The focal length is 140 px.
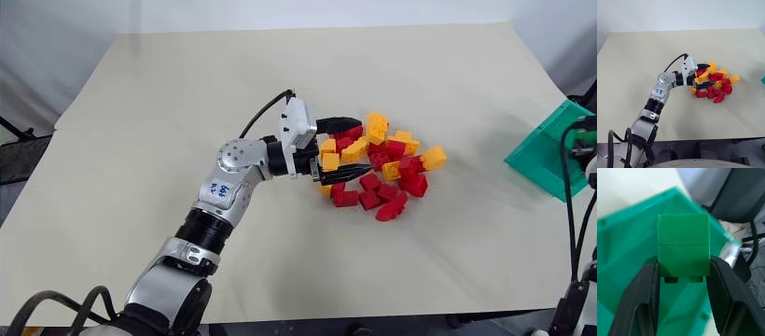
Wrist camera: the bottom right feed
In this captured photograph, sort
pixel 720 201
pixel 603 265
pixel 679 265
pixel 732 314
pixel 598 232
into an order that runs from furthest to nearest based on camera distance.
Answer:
pixel 720 201 → pixel 603 265 → pixel 598 232 → pixel 679 265 → pixel 732 314

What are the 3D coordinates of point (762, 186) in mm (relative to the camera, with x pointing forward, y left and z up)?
(864, -502, 406)

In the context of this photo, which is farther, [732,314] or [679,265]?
[679,265]

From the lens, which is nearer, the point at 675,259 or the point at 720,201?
the point at 675,259

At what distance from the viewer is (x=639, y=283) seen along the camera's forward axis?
6.3 cm

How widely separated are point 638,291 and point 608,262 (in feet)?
0.53

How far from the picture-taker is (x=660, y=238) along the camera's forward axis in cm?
8.6

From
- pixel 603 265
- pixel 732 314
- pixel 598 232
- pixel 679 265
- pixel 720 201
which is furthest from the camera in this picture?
pixel 720 201

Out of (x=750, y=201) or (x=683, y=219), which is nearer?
(x=683, y=219)

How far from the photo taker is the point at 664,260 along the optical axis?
8.5cm

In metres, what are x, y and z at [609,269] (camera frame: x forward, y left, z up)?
(0.194, 0.103, -0.025)

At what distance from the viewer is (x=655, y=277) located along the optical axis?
0.236 feet

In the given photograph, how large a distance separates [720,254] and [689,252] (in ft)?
0.62

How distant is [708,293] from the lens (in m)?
0.09

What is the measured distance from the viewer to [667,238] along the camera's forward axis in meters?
0.09

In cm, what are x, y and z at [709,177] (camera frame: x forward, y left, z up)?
(81.8, -16.6, 43.8)

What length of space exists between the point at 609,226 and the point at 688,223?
0.311 feet

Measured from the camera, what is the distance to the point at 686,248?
0.09 meters

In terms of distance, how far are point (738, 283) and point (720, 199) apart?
2.707 ft

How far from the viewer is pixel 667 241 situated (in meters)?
0.09

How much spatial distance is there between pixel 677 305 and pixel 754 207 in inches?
37.94

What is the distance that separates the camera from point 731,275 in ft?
0.23
